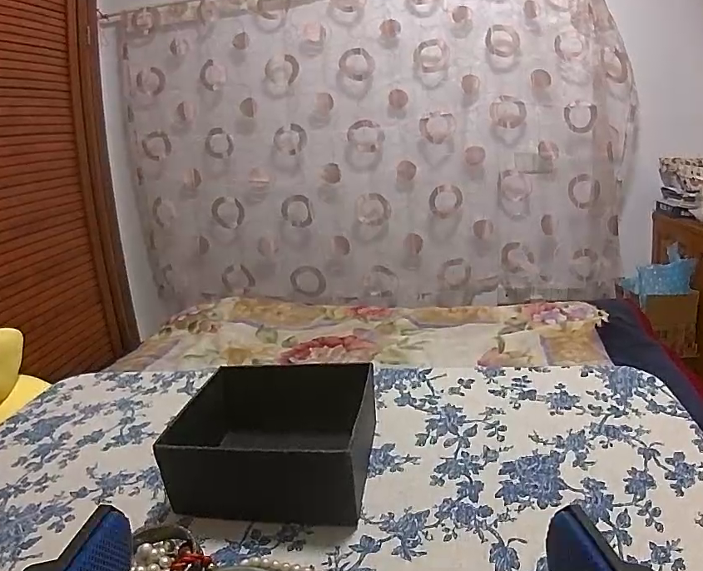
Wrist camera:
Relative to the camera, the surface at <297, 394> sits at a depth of 0.4 m.
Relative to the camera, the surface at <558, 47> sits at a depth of 1.9 m.
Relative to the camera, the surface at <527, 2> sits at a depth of 1.9 m.
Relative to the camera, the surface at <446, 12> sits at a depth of 2.0 m.
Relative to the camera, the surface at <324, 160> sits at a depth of 2.2 m.
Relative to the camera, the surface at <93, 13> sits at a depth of 2.0 m.
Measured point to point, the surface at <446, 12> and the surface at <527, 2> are 0.4 m apart.
